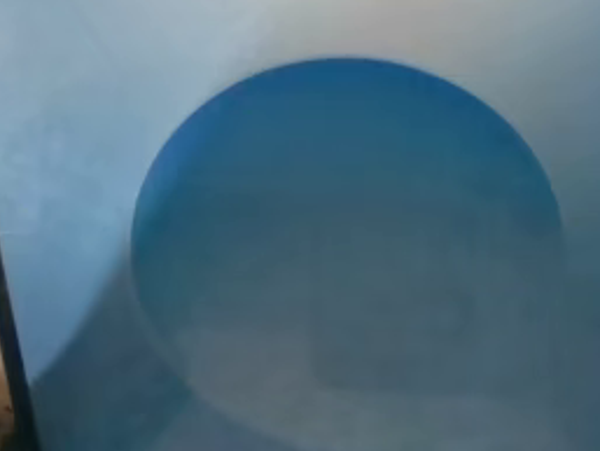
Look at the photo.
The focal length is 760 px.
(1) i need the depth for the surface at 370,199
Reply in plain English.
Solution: Approximately 0.076 meters.
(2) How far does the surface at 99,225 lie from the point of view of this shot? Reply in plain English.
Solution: About 0.079 meters from the camera.
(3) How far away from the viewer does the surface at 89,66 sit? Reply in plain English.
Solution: 0.072 meters or so.
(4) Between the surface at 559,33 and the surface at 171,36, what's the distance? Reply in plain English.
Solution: About 0.036 meters, straight-line.
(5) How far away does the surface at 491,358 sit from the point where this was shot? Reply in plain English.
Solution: About 0.082 meters.
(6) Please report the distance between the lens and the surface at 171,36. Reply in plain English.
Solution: The depth is 0.071 meters.
